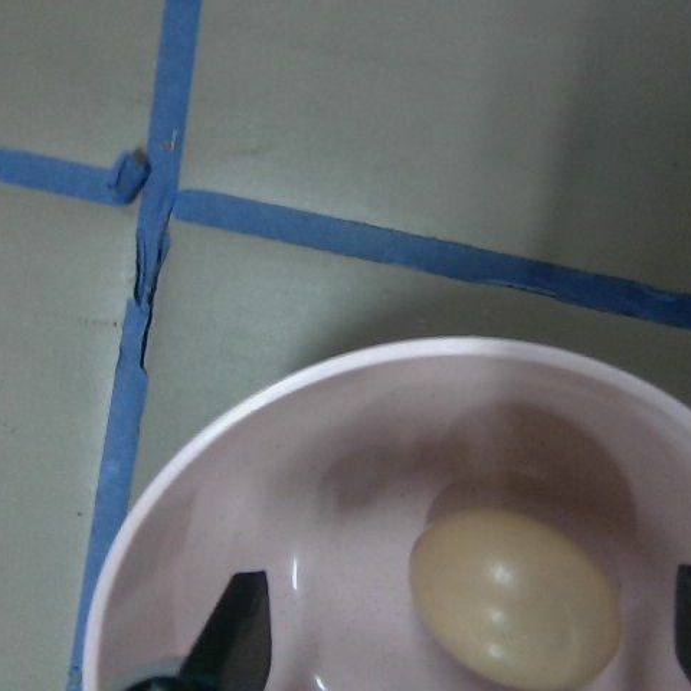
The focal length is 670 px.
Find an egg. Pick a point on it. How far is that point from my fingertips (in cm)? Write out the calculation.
Where the fingertips would meet: pixel (467, 587), depth ≈ 16.0 cm
Egg: pixel (514, 596), depth ≈ 16.9 cm
Forward = object depth - fingertip depth = 16.9 - 16.0 = 0.9 cm
Right of the fingertips ≈ 1.3 cm
Down from the fingertips ≈ 0.6 cm
Distance = √(forward² + right² + down²) = √(0.9² + 1.3² + 0.6²) = 1.7 cm
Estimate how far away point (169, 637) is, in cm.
15.4
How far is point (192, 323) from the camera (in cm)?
19.2
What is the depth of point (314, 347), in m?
0.192
